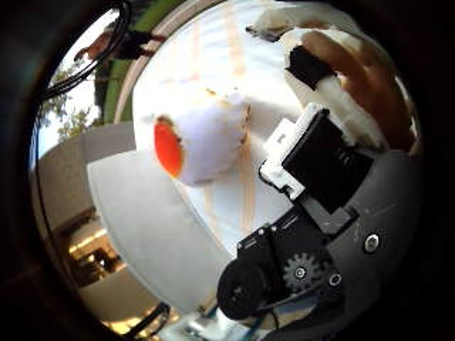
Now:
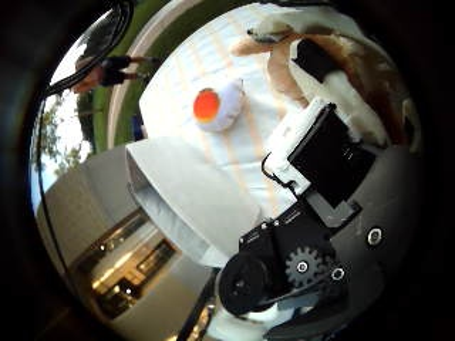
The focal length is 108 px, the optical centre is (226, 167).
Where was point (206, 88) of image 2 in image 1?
[165, 118]
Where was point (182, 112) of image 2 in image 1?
hidden
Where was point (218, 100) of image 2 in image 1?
[181, 151]
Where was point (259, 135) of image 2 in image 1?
[252, 206]
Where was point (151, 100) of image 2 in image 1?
[141, 93]
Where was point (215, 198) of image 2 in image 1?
[176, 255]
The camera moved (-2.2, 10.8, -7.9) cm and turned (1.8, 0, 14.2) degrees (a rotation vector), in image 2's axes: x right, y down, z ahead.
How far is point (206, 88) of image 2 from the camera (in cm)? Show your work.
Same point in image 1: (165, 118)
Lens distortion: too large to triangulate
Estimated depth ~ 15.3 cm
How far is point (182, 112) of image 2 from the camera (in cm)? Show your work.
Same point in image 1: hidden, so can't triangulate
Estimated depth ~ 27.5 cm
